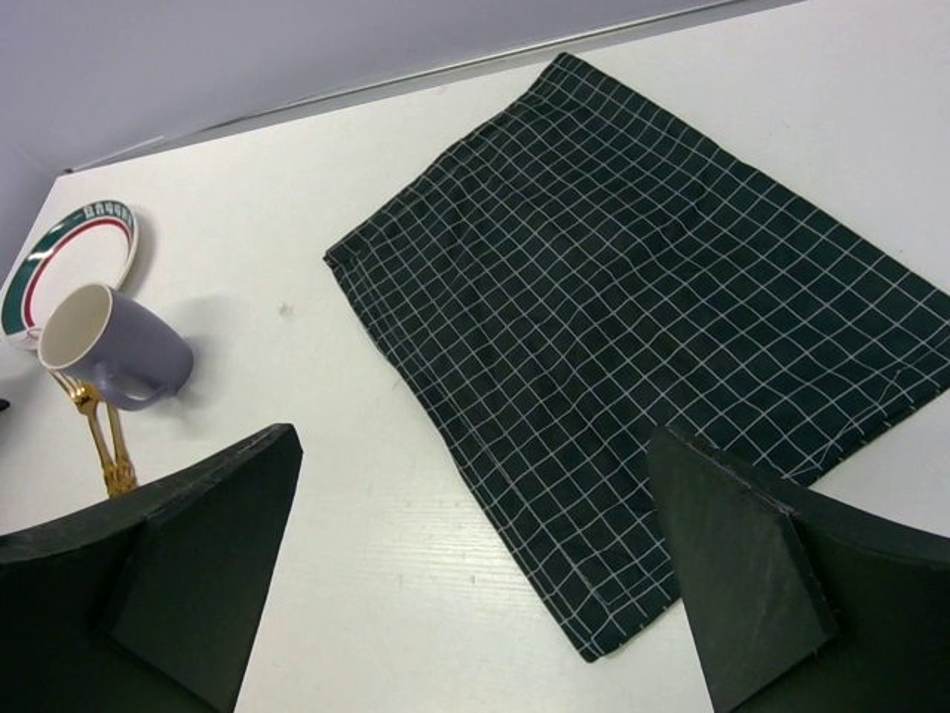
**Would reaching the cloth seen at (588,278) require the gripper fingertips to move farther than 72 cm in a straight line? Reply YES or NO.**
NO

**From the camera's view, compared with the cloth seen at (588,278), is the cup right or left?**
left

